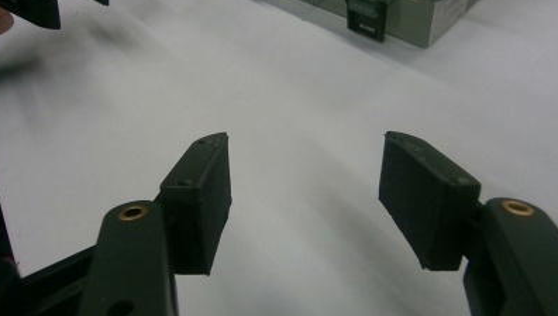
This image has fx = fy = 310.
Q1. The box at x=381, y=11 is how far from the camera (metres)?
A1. The box at x=381, y=11 appears at a camera distance of 0.17 metres.

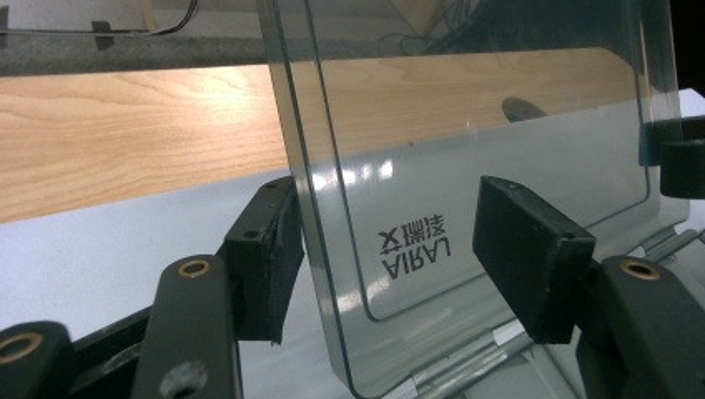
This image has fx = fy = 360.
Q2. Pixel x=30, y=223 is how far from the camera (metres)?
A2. Pixel x=30, y=223 appears at a camera distance of 0.12 metres.

